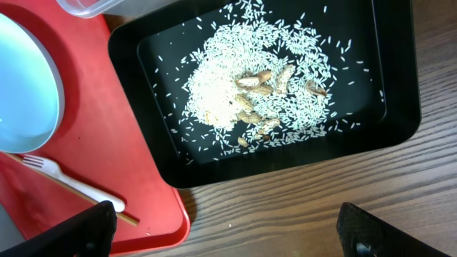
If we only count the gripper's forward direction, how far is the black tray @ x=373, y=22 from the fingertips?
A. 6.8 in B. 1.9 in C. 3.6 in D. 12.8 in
A
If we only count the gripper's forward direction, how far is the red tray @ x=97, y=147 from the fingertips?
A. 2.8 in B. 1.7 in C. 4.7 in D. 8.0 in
D
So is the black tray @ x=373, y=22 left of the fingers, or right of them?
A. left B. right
B
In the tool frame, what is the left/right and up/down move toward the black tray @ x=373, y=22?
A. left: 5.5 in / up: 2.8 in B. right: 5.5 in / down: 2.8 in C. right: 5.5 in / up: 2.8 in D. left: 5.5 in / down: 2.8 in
C
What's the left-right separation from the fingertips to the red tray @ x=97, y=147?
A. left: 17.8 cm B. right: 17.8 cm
A
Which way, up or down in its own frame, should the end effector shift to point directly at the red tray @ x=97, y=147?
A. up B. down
B
